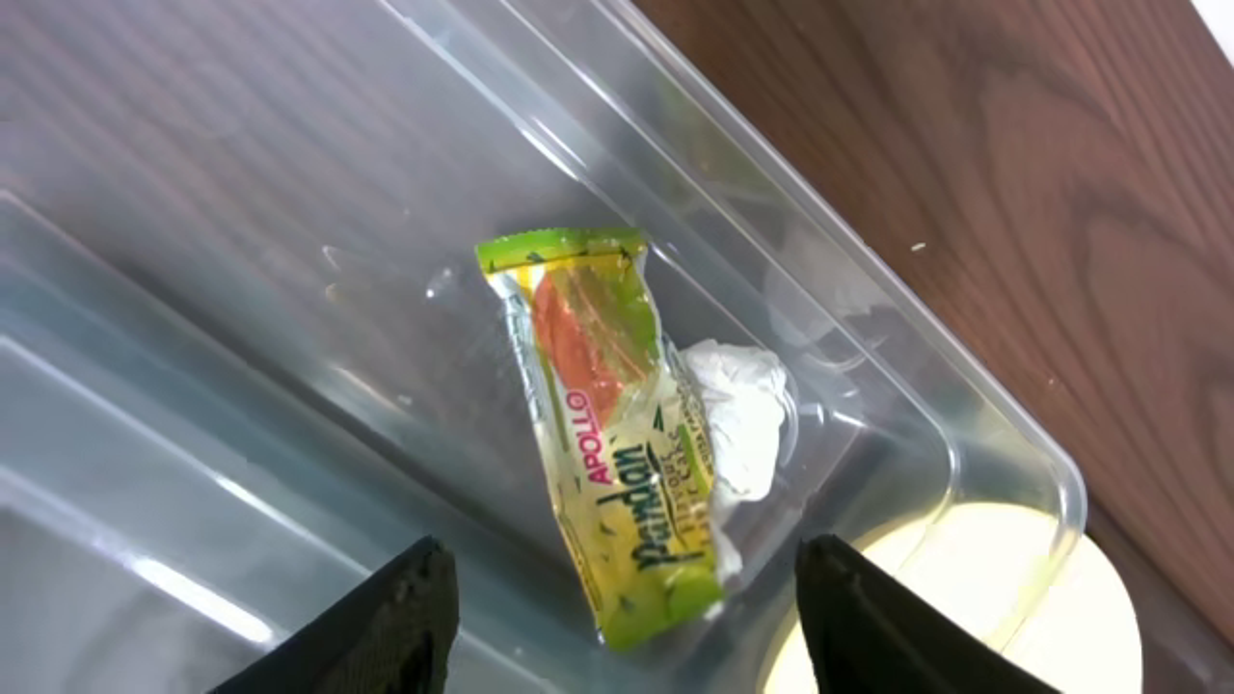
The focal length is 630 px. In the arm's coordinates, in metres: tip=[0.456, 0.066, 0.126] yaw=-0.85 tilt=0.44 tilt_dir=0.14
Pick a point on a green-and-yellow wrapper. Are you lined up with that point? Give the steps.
Green-and-yellow wrapper: at (608, 434)
Going straight down, the gripper lands at: (532, 423)
Gap right in the picture ≈ 0.024 m
Gap up in the picture ≈ -0.003 m
Picture right, in the arm's axes = (cos(yaw), sin(yaw)) = (cos(-0.85), sin(-0.85)) = (0.660, -0.751)
Picture up, in the arm's axes = (-sin(yaw), cos(yaw)) = (0.751, 0.660)
Move = gap right × picture right + gap up × picture up = 0.024 × (0.660, -0.751) + (-0.003) × (0.751, 0.660) = (0.014, -0.020) m
Target = tip + move = (0.456, 0.066) + (0.014, -0.020) = (0.470, 0.046) m
Length of the move = √(0.014² + (-0.020)²) = 0.024 m
Lined up (within 0.02 m)? 0.024 ≥ 0.02, so no
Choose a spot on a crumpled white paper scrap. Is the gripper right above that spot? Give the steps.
Crumpled white paper scrap: at (743, 417)
Going straight down, the gripper lands at: (532, 423)
Gap right in the picture ≈ 0.070 m
Gap up in the picture ≈ 0.001 m
Picture right, in the arm's axes = (cos(yaw), sin(yaw)) = (cos(-0.85), sin(-0.85)) = (0.660, -0.751)
Picture up, in the arm's axes = (-sin(yaw), cos(yaw)) = (0.751, 0.660)
Move = gap right × picture right + gap up × picture up = 0.070 × (0.660, -0.751) + 0.001 × (0.751, 0.660) = (0.047, -0.052) m
Target = tip + move = (0.456, 0.066) + (0.047, -0.052) = (0.503, 0.014) m
Length of the move = √(0.047² + (-0.052)²) = 0.070 m
Lined up (within 0.02 m)? 0.070 ≥ 0.02, so no
